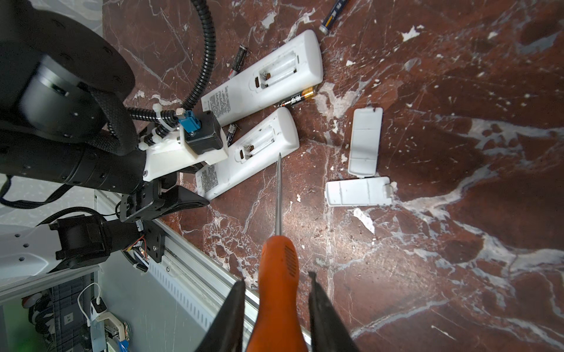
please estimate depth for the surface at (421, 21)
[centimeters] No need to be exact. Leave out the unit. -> 16
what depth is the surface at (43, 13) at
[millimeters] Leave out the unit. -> 127
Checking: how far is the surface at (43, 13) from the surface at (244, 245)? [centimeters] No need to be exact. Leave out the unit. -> 27
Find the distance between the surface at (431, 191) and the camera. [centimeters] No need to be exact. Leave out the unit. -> 17
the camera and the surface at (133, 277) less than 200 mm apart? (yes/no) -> no
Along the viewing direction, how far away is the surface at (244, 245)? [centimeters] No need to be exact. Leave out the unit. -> 29
